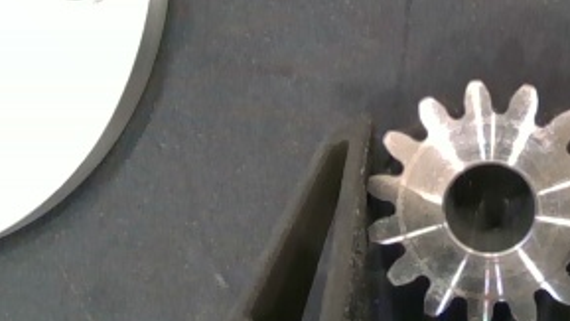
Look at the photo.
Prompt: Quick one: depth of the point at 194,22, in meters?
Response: 0.141 meters, roughly.

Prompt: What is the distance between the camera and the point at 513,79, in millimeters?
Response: About 120 millimeters from the camera.

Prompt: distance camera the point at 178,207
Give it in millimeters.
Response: Somewhere near 147 millimeters.

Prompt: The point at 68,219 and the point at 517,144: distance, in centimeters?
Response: Approximately 10.2 centimeters.

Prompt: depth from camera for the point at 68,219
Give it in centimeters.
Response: Looks like 15.6 centimeters.

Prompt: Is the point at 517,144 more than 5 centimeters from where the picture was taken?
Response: Yes.

